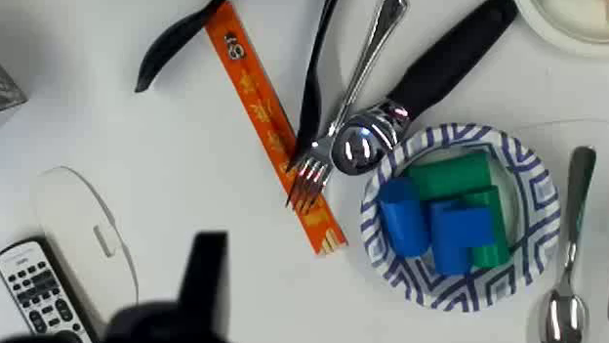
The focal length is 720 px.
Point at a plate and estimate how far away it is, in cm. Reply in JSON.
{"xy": [467, 292], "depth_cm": 56.1}
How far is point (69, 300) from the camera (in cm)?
61.2
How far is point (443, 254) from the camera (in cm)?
53.8
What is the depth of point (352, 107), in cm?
56.9
